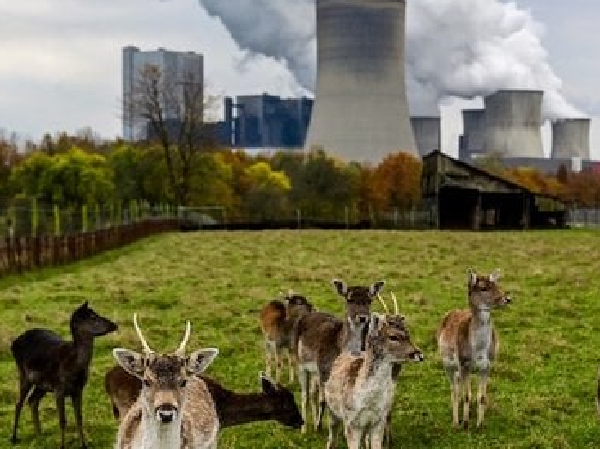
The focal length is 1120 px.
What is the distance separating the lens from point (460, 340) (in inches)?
449

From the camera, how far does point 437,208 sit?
6679 cm

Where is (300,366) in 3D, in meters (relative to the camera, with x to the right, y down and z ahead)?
(0.00, 1.46, 11.47)

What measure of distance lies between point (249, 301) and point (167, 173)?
59.5 meters

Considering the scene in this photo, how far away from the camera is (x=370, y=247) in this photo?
41.0m

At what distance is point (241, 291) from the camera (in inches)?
912

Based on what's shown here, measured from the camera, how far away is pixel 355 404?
342 inches

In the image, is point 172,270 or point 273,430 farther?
point 172,270

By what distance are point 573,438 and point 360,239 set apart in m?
38.1

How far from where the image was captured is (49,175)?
77.6 m

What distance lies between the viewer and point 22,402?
10975 millimetres

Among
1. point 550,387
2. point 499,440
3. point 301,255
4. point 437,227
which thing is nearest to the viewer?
point 499,440

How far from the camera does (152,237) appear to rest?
52833 mm

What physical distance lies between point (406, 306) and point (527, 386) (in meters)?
7.49

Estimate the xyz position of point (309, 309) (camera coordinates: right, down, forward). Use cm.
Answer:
(12, 99, 1298)

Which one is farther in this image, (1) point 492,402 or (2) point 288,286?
(2) point 288,286

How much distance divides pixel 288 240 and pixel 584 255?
53.8ft

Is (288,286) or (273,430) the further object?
(288,286)

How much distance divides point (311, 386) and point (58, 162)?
229 feet

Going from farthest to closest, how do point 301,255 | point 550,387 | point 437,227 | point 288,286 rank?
1. point 437,227
2. point 301,255
3. point 288,286
4. point 550,387

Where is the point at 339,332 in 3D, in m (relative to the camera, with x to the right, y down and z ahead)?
(0.39, 1.05, 10.93)

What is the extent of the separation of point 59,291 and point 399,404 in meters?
13.7

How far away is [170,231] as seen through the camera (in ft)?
198
